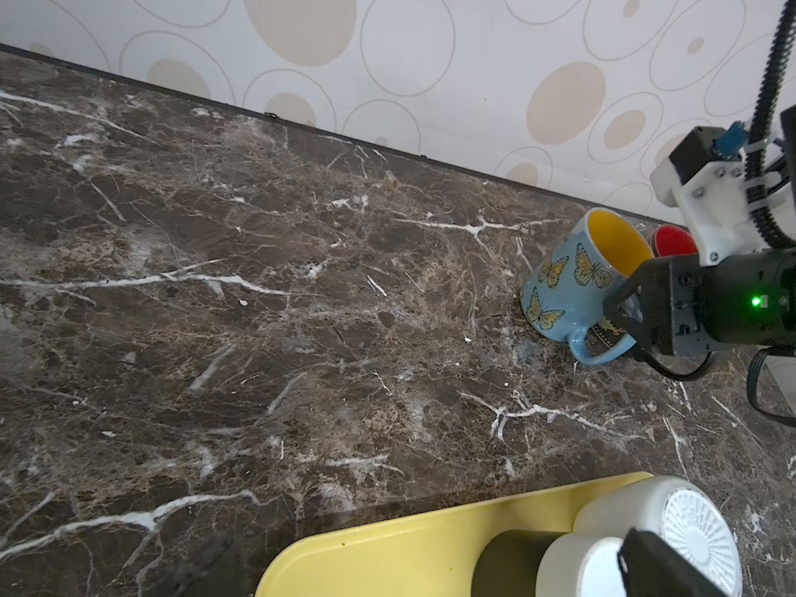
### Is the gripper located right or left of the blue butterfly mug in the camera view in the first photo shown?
Left.

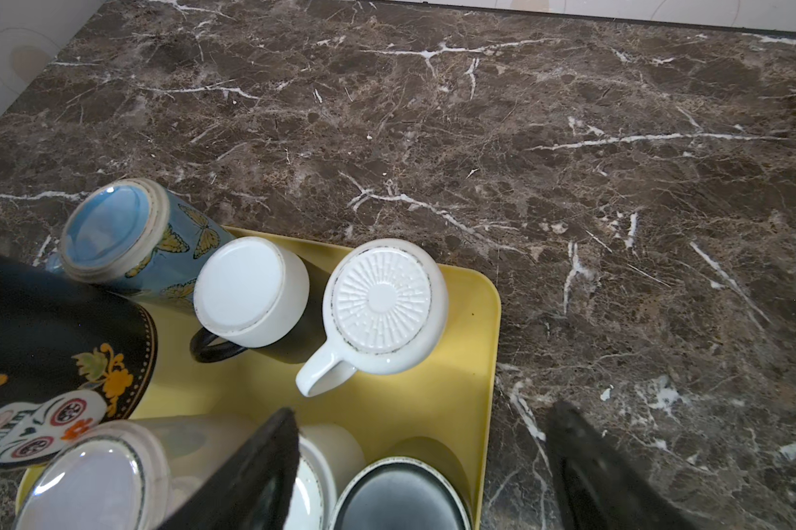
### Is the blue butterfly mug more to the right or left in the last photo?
Left.

